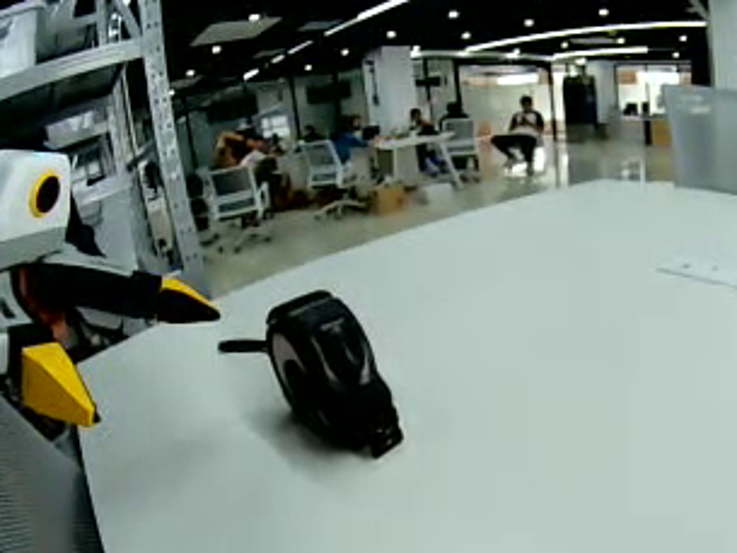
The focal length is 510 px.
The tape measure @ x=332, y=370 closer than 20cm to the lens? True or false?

false

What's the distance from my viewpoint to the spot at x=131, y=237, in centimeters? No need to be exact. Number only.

117

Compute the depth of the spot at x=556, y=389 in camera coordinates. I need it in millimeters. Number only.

312

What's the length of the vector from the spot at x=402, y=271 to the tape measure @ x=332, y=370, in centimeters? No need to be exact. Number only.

32

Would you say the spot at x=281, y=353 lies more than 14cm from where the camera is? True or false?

true

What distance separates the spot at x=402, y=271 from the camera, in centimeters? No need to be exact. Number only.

61

